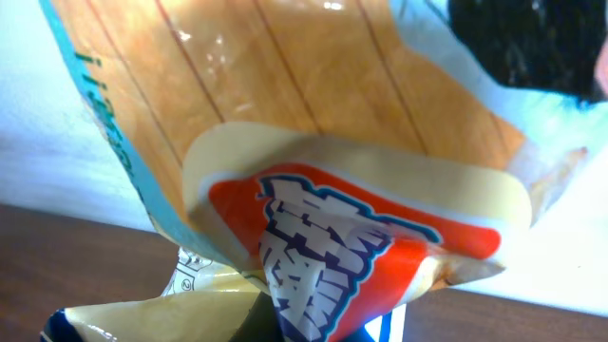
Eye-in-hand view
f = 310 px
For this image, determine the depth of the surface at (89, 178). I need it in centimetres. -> 41 centimetres
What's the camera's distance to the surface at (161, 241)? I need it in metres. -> 0.41 metres
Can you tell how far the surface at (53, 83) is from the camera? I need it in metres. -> 0.32 metres
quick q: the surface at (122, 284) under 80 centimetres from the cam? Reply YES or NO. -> YES
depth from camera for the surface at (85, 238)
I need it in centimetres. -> 44 centimetres
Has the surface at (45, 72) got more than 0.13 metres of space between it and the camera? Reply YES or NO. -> YES
